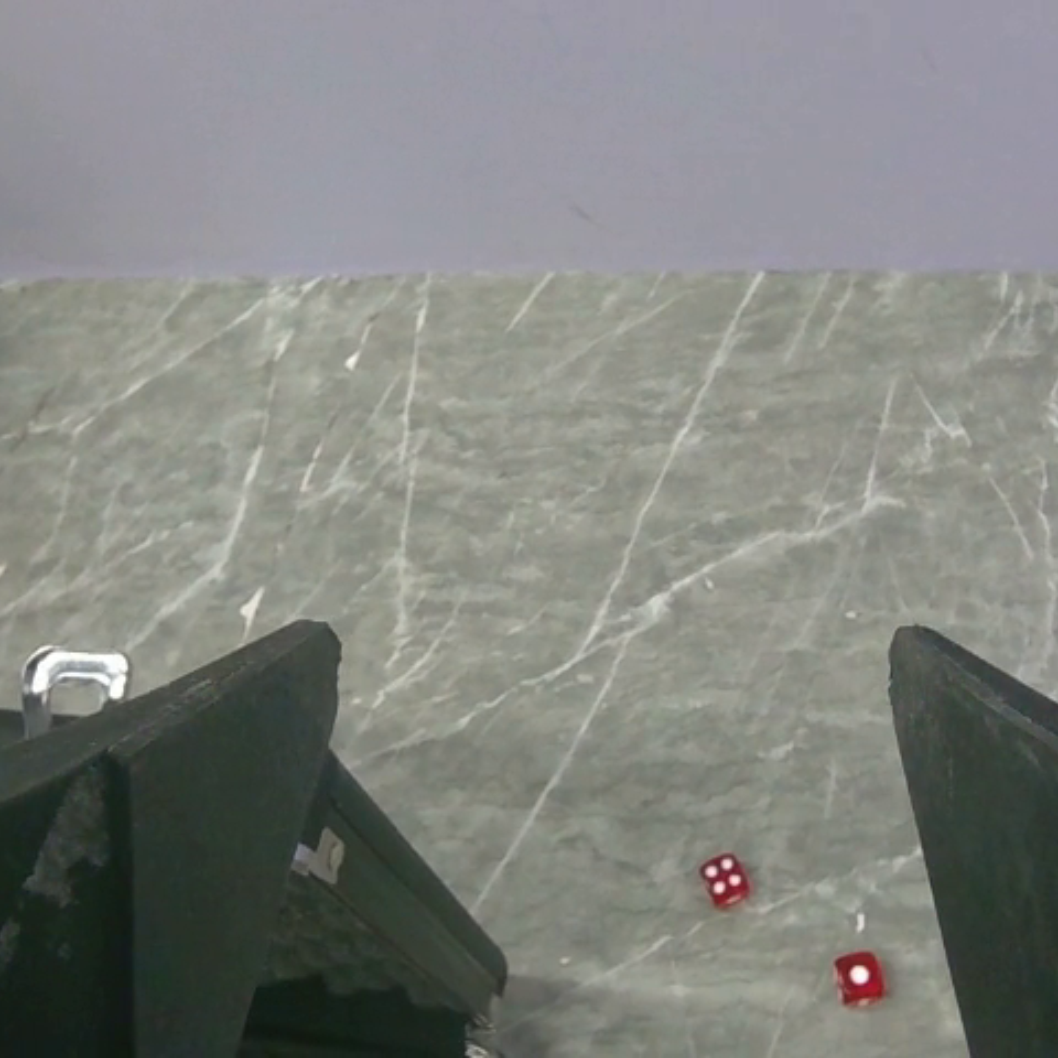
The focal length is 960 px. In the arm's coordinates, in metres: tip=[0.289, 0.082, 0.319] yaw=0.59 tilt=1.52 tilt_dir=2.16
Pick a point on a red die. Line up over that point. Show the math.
Red die: pixel (726, 880)
Going straight down, the gripper lands at: (726, 1017)
Offset right in the picture ≈ 0.003 m
Offset up in the picture ≈ 0.052 m
Picture right, in the arm's axes = (cos(yaw), sin(yaw)) = (cos(0.59), sin(0.59)) = (0.831, 0.556)
Picture up, in the arm's axes = (-sin(yaw), cos(yaw)) = (-0.556, 0.831)
Move = offset right × picture right + offset up × picture up = 0.003 × (0.831, 0.556) + 0.052 × (-0.556, 0.831) = (-0.026, 0.045) m
Goal = tip + move = (0.289, 0.082) + (-0.026, 0.045) = (0.263, 0.127) m
Distance to move = √((-0.026)² + 0.045²) = 0.052 m
Lined up before the move (within 0.02 m)? 0.052 ≥ 0.02, so no
